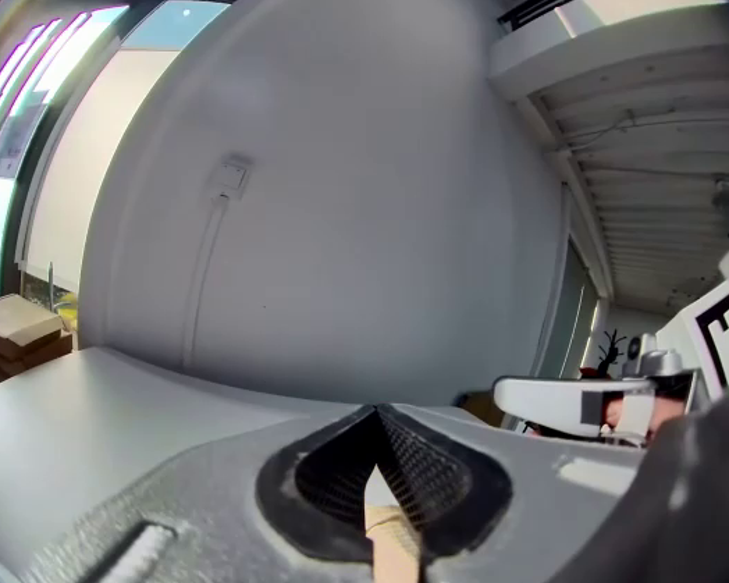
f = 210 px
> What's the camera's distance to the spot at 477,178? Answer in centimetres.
Its depth is about 76.8 centimetres.
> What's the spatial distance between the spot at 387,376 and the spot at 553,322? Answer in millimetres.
Around 1419 millimetres, point to point.
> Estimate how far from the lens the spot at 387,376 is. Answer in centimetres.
Approximately 68.1 centimetres.
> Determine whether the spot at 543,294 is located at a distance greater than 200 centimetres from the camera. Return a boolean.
False
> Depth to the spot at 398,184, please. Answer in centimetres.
Somewhere near 63.3 centimetres.
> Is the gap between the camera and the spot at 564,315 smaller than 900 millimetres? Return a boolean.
False
